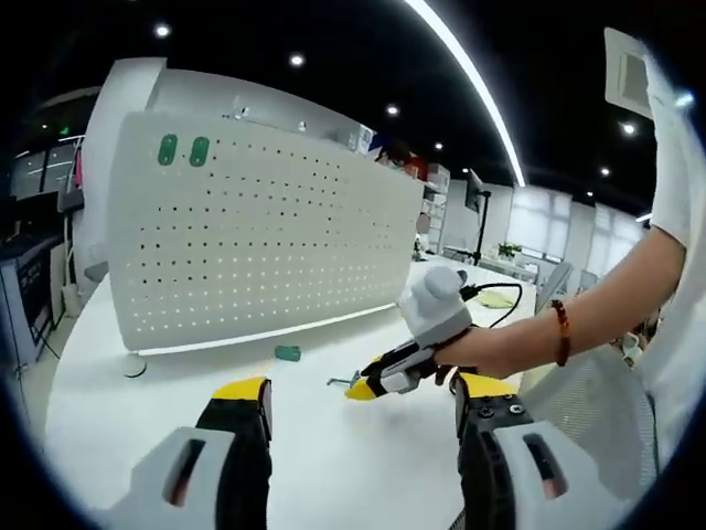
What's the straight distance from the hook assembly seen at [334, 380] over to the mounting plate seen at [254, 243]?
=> Roughly 25.0cm.
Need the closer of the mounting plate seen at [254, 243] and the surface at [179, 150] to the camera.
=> The surface at [179, 150].
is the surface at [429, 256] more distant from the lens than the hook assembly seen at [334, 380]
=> Yes.
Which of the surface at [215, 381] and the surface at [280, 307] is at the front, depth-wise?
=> The surface at [215, 381].
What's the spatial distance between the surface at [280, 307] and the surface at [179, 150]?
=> Roughly 32.6cm.
